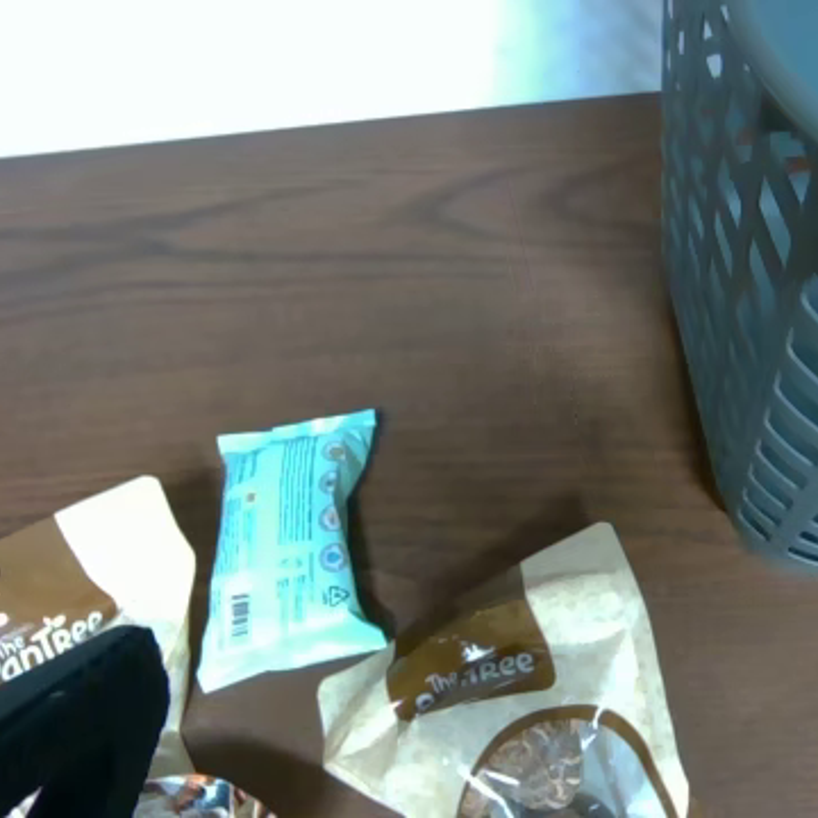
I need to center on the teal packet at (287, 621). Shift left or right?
left
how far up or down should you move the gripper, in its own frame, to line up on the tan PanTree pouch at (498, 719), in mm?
down: 162
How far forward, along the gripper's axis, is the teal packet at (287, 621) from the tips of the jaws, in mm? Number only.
182
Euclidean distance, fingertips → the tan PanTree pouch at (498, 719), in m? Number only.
0.211
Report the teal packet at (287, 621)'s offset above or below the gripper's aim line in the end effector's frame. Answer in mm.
down: 156
